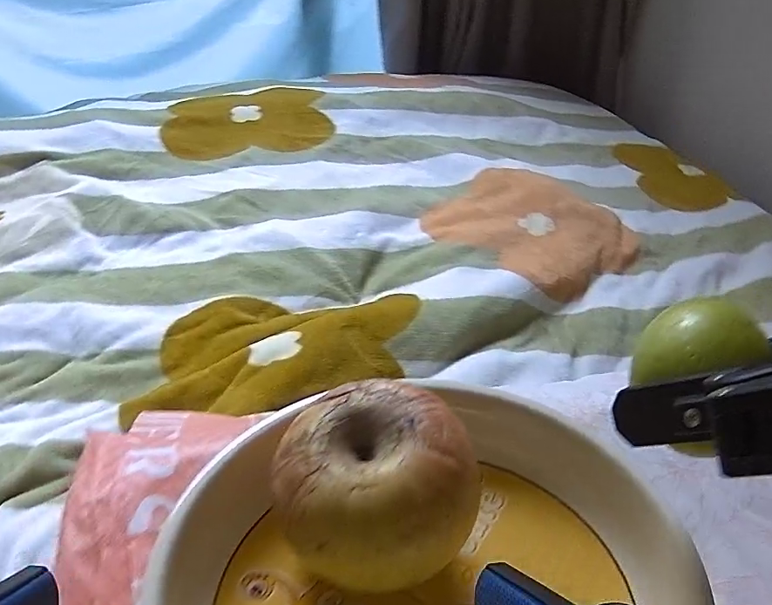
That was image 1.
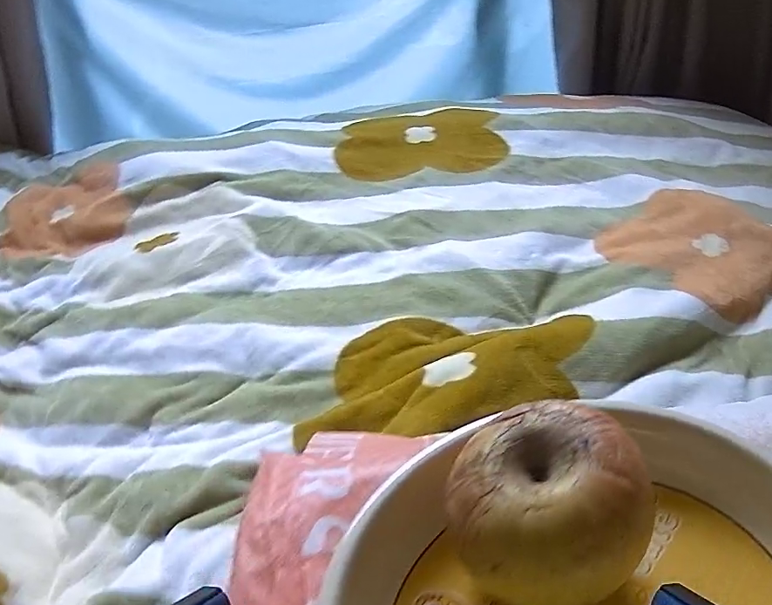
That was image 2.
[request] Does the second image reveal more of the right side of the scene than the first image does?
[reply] No.
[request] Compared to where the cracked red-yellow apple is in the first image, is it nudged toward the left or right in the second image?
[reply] Right.
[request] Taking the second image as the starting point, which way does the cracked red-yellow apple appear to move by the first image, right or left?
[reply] Left.
